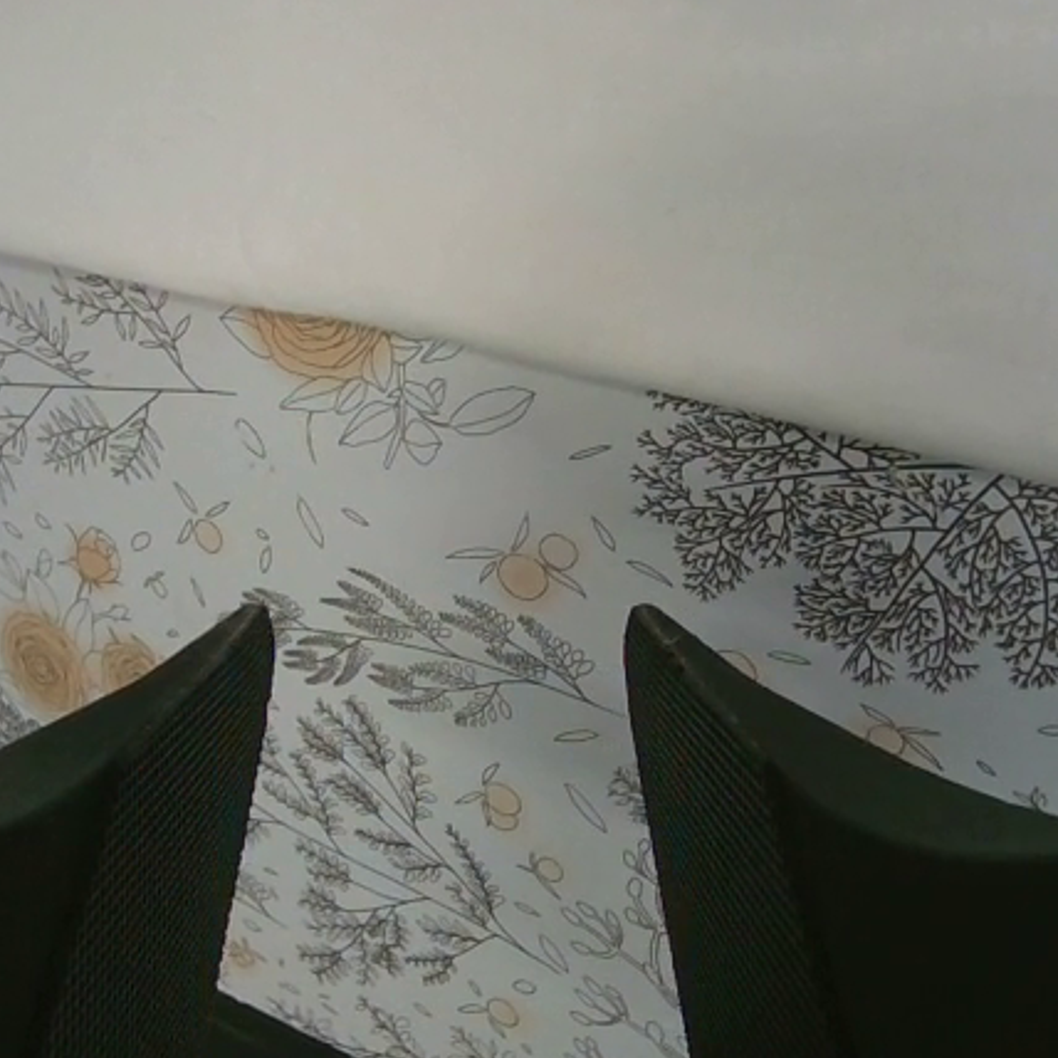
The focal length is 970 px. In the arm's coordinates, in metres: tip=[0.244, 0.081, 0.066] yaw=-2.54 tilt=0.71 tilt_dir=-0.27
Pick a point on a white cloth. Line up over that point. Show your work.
White cloth: at (876, 166)
Spot straight below the gripper: (584, 512)
Gap right in the image ≈ 0.046 m
Gap up in the image ≈ 0.067 m
Image right, in the arm's axes = (cos(yaw), sin(yaw)) = (cos(-2.54), sin(-2.54)) = (-0.824, -0.566)
Image up, in the arm's axes = (-sin(yaw), cos(yaw)) = (0.566, -0.824)
Move = gap right * image right + gap up * image up = 0.046 * (-0.824, -0.566) + 0.067 * (0.566, -0.824) = (0.000, -0.081) m
Goal = tip + move = (0.244, 0.081) + (0.000, -0.081) = (0.244, 0.000) m
Length of the move = sqrt(0.000^2 + (-0.081)^2) = 0.081 m
Lined up before the move (within 0.02 m)? 0.081 >= 0.02, so no
